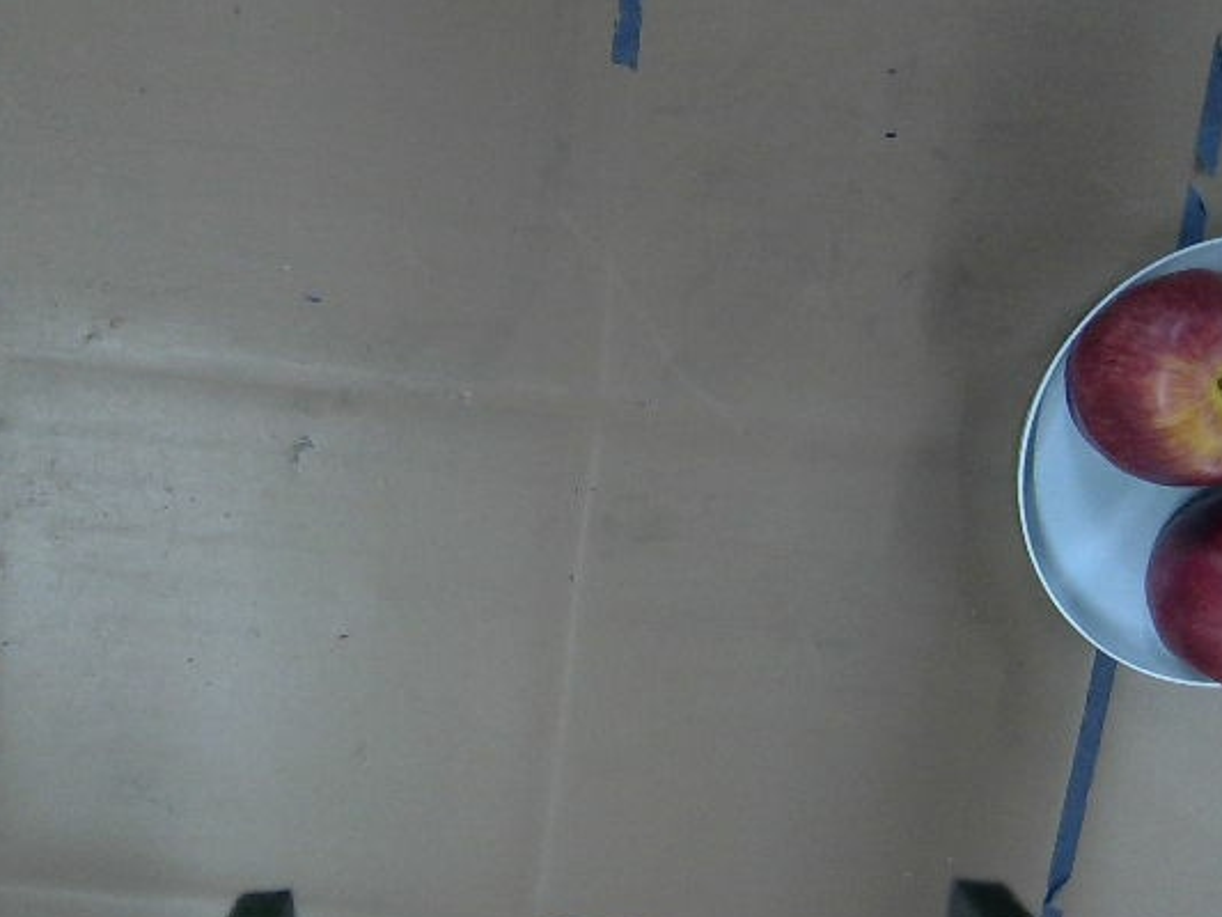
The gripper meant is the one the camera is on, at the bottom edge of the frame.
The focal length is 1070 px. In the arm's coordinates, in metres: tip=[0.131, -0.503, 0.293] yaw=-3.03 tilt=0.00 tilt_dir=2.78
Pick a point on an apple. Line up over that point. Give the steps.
Apple: at (1165, 367)
Where the gripper would land: (564, 585)
Gap right in the image ≈ 0.212 m
Gap up in the image ≈ 0.083 m
Image right, in the arm's axes = (cos(yaw), sin(yaw)) = (cos(-3.03), sin(-3.03)) = (-0.994, -0.111)
Image up, in the arm's axes = (-sin(yaw), cos(yaw)) = (0.111, -0.994)
Move = gap right · image right + gap up · image up = 0.212 · (-0.994, -0.111) + 0.083 · (0.111, -0.994) = (-0.202, -0.106) m
Goal = tip + move = (0.131, -0.503) + (-0.202, -0.106) = (-0.071, -0.609) m
Length of the move = √((-0.202)² + (-0.106)²) = 0.228 m
Lined up before the move (within 0.02 m)? 0.228 ≥ 0.02, so no
